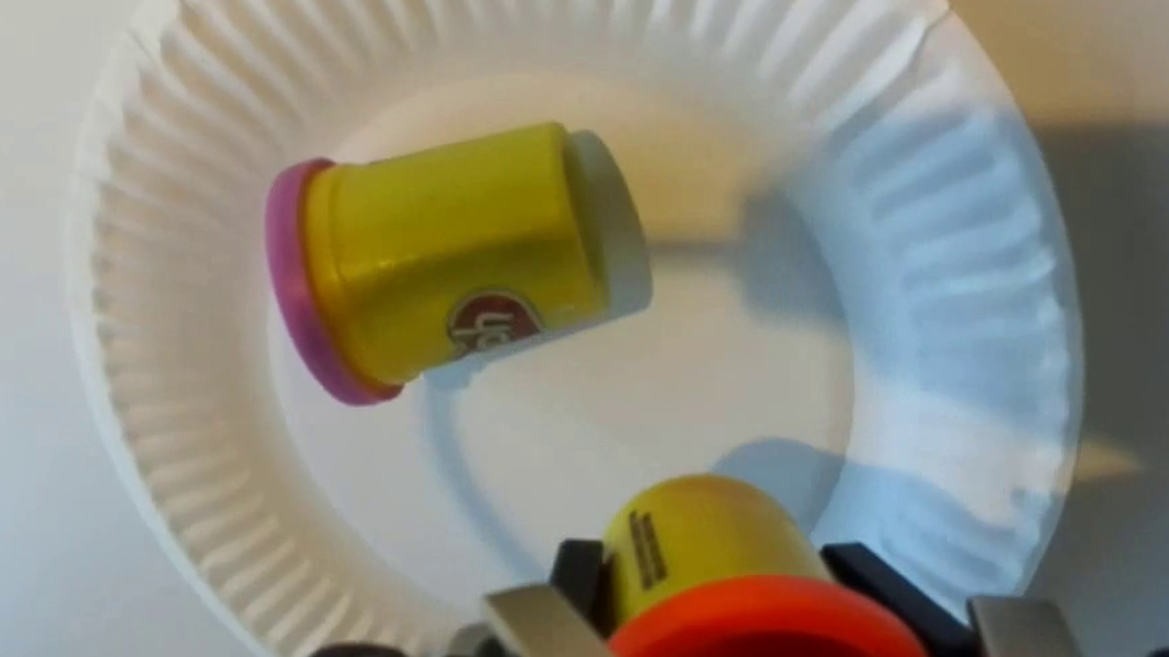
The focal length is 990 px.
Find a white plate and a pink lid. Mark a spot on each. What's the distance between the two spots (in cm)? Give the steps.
White plate: pixel (791, 97), depth ≈ 18.1 cm
Pink lid: pixel (307, 330), depth ≈ 18.1 cm
Gap in the image plane ≈ 9.9 cm
Depth gap = 18.1 - 18.1 = 0.0 cm
Straight-line distance = √(gap in the image plane² + depth gap²) = √(9.9² + 0.0²) = 9.9 cm
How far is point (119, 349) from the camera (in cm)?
24.1
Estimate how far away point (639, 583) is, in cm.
13.9
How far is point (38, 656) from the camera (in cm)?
33.9
